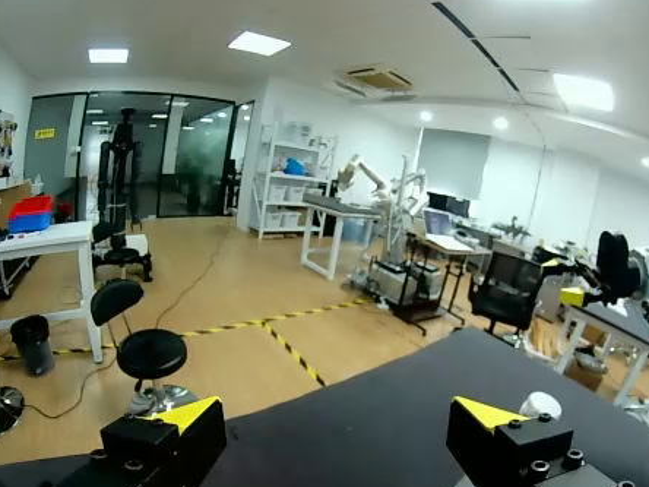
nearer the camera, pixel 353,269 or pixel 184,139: Pixel 353,269.
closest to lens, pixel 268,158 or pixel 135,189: Pixel 135,189.
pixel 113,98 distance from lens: 3.53m.
